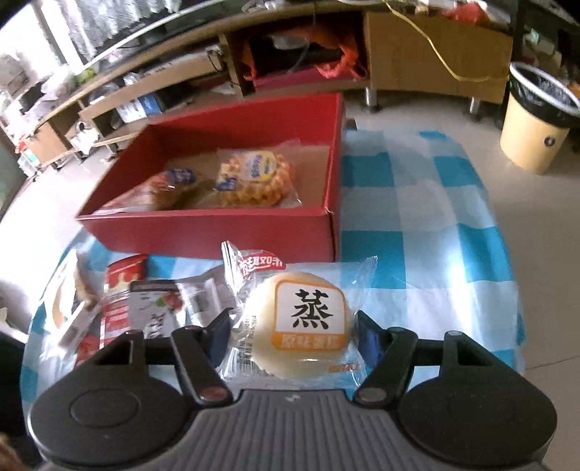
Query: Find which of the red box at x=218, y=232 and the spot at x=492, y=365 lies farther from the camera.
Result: the red box at x=218, y=232
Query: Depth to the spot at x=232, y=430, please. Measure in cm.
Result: around 4.4cm
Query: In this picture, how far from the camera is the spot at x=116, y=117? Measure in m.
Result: around 0.880m
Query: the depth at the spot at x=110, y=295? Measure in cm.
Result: around 24.2cm
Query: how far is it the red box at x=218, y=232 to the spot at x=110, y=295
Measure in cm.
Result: around 15.9cm
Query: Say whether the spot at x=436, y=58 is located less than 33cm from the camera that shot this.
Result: no
